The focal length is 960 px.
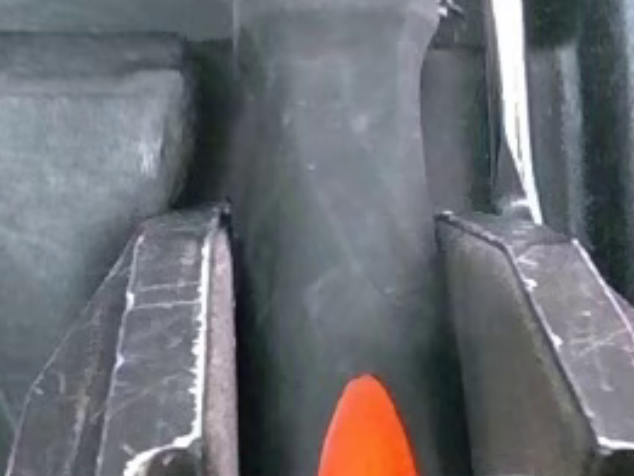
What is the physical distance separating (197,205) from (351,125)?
0.068 feet

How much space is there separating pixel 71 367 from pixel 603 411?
3.6cm

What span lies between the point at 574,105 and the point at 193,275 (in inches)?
2.51

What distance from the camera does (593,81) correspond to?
119 millimetres

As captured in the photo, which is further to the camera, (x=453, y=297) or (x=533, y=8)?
(x=533, y=8)

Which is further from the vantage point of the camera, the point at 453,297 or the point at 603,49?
the point at 603,49

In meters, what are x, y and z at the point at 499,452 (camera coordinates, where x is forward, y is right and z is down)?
(0.077, 0.014, 0.017)

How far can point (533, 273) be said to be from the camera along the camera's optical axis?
78 millimetres

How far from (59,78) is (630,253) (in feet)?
0.228

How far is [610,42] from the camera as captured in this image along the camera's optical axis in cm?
11.8

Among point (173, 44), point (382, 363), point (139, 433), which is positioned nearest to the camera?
point (139, 433)

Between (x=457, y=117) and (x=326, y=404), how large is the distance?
0.051m

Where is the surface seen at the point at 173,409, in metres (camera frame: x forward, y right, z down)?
(0.061, -0.009, 0.011)

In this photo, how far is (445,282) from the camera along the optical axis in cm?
9.1

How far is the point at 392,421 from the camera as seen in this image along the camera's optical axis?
0.262 feet

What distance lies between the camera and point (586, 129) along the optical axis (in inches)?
4.71

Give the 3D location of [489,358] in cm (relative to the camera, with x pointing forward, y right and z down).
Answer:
(8.1, 1.4, 1.0)

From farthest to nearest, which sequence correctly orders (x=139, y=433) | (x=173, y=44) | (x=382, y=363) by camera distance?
(x=173, y=44) > (x=382, y=363) > (x=139, y=433)

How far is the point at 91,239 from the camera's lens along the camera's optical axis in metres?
0.100

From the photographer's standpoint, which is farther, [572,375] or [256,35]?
[256,35]

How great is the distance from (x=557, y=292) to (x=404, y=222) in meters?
0.018

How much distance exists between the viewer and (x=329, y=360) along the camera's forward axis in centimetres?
8.3

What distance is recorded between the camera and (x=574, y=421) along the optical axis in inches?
2.50
